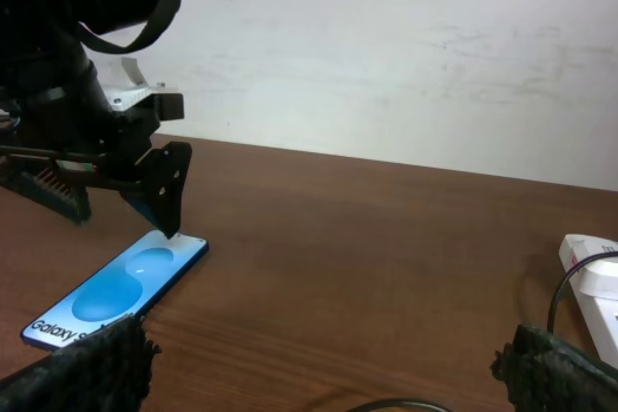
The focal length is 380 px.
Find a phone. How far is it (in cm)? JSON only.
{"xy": [119, 293], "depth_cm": 33.5}
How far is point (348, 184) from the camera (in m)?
0.552
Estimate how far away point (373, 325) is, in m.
0.323
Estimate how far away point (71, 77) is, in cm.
23.9
